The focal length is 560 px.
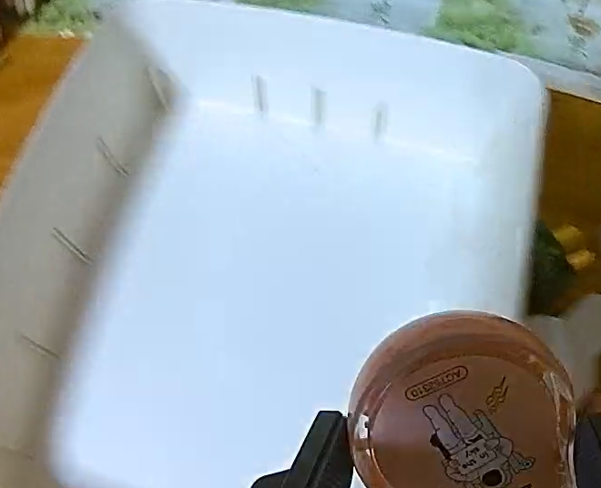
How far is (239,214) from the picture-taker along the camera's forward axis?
326mm

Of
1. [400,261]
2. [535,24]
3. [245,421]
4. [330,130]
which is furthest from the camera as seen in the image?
[535,24]

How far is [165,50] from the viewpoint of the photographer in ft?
1.087

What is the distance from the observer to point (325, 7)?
15.57 inches

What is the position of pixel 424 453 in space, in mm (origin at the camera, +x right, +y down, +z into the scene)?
(23, 41, 102)

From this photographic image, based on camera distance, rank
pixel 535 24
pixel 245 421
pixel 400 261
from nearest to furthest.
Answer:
pixel 245 421
pixel 400 261
pixel 535 24

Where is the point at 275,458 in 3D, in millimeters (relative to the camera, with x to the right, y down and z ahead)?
(-17, 106, 269)

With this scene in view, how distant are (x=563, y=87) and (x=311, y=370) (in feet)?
0.853

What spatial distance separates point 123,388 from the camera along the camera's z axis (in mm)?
289

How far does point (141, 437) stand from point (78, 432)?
3.9cm

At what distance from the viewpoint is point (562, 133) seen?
0.339 meters

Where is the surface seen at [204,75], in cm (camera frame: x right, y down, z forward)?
(-6.5, -10.6, 34.3)

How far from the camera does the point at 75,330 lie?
305 millimetres

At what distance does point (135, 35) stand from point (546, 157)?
0.270 m

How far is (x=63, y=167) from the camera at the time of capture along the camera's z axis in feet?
0.976

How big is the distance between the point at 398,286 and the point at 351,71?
0.120m

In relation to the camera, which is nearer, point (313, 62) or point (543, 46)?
point (313, 62)

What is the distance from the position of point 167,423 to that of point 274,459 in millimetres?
60

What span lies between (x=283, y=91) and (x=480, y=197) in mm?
133

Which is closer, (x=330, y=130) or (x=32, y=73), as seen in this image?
(x=330, y=130)

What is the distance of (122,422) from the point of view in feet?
0.926

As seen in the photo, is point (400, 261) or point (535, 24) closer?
point (400, 261)

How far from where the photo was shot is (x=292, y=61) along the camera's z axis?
0.303 m
